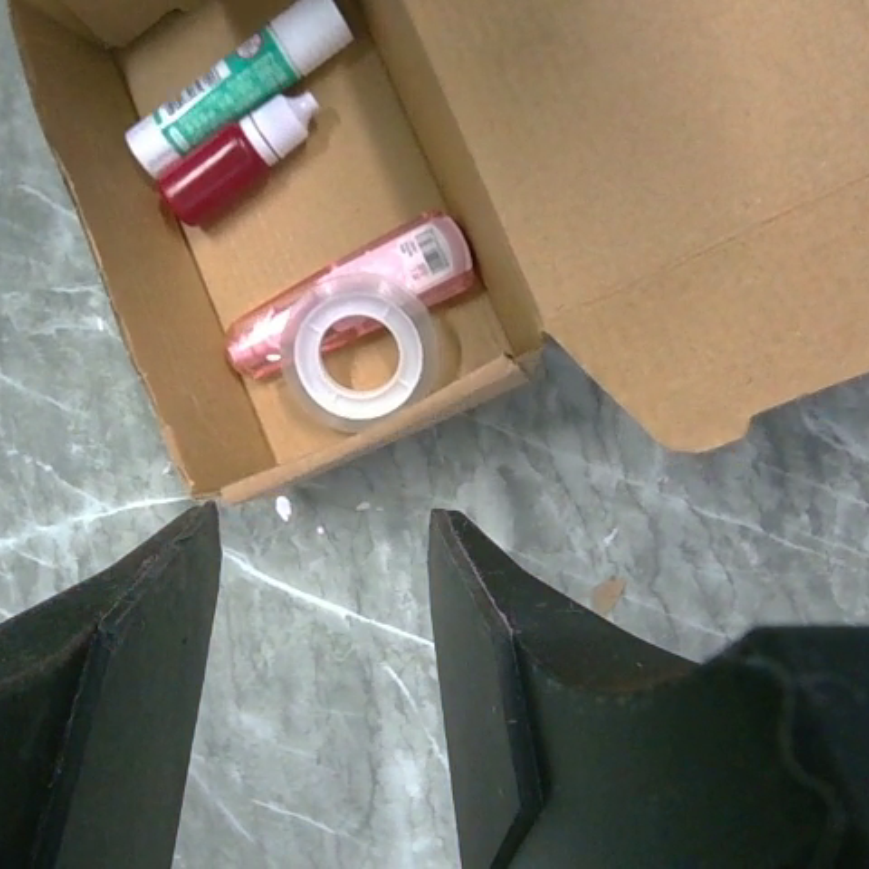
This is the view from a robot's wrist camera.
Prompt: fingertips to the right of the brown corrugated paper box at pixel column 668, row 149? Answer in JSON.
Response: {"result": false}

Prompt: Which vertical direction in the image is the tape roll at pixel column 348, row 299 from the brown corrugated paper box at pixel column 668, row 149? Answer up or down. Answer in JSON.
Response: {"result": "down"}

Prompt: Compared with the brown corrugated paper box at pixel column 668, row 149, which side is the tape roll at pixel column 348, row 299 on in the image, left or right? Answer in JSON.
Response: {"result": "left"}

